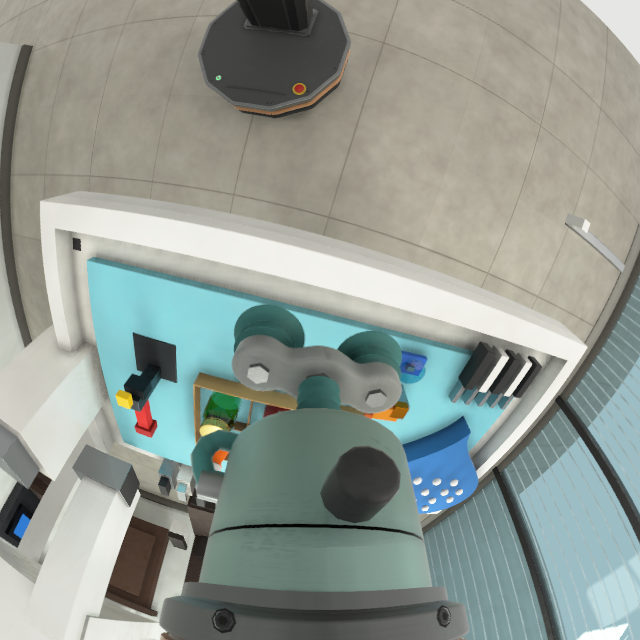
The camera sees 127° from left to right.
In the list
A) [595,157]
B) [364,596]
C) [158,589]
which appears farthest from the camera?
[158,589]

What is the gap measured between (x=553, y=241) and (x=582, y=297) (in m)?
0.571

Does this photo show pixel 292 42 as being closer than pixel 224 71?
Yes

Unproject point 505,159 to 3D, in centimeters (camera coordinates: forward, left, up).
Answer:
(107.2, -91.7, 79.3)

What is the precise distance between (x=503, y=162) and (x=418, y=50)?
2.220 feet

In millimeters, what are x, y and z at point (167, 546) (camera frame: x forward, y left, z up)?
(2260, 1737, -2580)

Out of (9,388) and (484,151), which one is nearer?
(9,388)

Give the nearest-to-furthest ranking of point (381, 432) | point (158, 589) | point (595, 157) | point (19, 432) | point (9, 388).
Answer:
1. point (381, 432)
2. point (19, 432)
3. point (9, 388)
4. point (595, 157)
5. point (158, 589)

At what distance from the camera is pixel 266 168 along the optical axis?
3.771 feet

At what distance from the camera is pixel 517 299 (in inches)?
56.70

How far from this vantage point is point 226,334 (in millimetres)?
484

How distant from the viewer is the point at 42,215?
340 mm

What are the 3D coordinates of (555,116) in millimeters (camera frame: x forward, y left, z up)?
(904, -1263, 1091)

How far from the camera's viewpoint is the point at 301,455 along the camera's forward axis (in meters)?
0.054

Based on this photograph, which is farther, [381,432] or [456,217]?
[456,217]

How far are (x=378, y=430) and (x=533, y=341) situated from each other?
570 mm

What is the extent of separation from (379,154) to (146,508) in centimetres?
410.6

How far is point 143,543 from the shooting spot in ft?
6.518

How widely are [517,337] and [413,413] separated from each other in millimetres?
268

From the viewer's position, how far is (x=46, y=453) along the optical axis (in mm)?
355

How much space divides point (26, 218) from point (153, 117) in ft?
4.085

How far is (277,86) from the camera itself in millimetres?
777

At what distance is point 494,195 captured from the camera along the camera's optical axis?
1.168 meters
